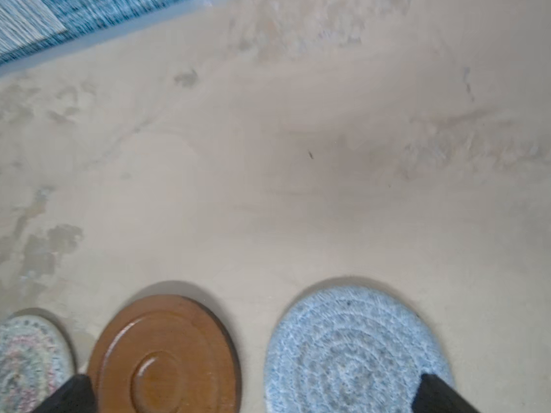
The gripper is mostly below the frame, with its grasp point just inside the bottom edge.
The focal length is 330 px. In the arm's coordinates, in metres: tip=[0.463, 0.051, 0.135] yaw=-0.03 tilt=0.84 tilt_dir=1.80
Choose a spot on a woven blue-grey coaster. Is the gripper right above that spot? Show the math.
Woven blue-grey coaster: at (353, 349)
Spot straight below the gripper: (303, 363)
Offset right in the picture ≈ 0.030 m
Offset up in the picture ≈ 0.007 m
Picture right, in the arm's axes = (cos(yaw), sin(yaw)) = (cos(-0.03), sin(-0.03)) = (1.000, -0.030)
Picture up, in the arm's axes = (-sin(yaw), cos(yaw)) = (0.030, 1.000)
Move = offset right * picture right + offset up * picture up = 0.030 * (1.000, -0.030) + 0.007 * (0.030, 1.000) = (0.030, 0.006) m
New position = tip + move = (0.463, 0.051) + (0.030, 0.006) = (0.493, 0.057) m
Length of the move = sqrt(0.030^2 + 0.006^2) = 0.031 m
Lined up (within 0.02 m)? 0.031 >= 0.02, so no
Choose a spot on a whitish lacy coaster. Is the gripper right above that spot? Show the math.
Whitish lacy coaster: at (23, 363)
Spot straight below the gripper: (303, 363)
Offset right in the picture ≈ -0.210 m
Offset up in the picture ≈ -0.003 m
Picture right, in the arm's axes = (cos(yaw), sin(yaw)) = (cos(-0.03), sin(-0.03)) = (1.000, -0.030)
Picture up, in the arm's axes = (-sin(yaw), cos(yaw)) = (0.030, 1.000)
Move = offset right * picture right + offset up * picture up = -0.210 * (1.000, -0.030) + (-0.003) * (0.030, 1.000) = (-0.210, 0.003) m
New position = tip + move = (0.463, 0.051) + (-0.210, 0.003) = (0.253, 0.054) m
Length of the move = sqrt((-0.210)^2 + 0.003^2) = 0.210 m
Lined up (within 0.02 m)? 0.210 >= 0.02, so no
